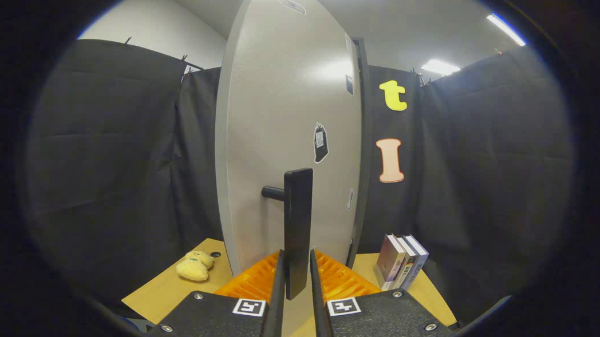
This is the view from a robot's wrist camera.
Operator: Let me know the depth of the point at column 443, row 152. I need it in cm. Round it.
Robot: 89 cm
Operator: Let me know the depth of the point at column 408, row 94. I need it in cm. Round it.
Robot: 117 cm
Operator: Let me know the depth of the point at column 385, row 170. I need it in cm. Round it.
Robot: 116 cm
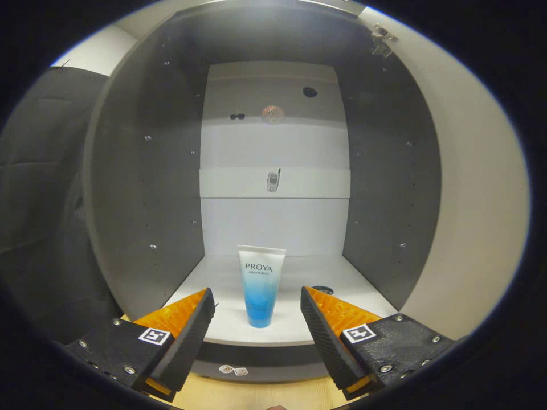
Operator: Let me know the depth of the white-and-blue tube near column 261, row 285. I need it in cm. Round it.
Robot: 18 cm
Operator: Let me know the depth of the open cabinet near column 141, row 188. I need it in cm. Round it.
Robot: 19 cm
Operator: Let me know the depth of the point at column 215, row 107. I need it in cm. Round it.
Robot: 39 cm
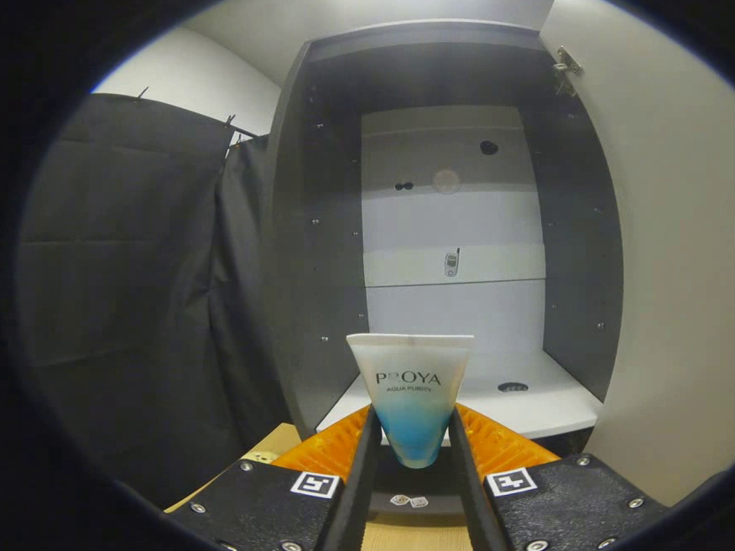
Operator: Let me know the depth of the cabinet near column 310, row 253. I need it in cm. Round it.
Robot: 33 cm
Operator: Let me know the depth of the point at column 395, row 286. I need it in cm. Round it.
Robot: 51 cm
Operator: Let me know the depth of the point at column 602, row 228. I need it in cm. Round it.
Robot: 22 cm
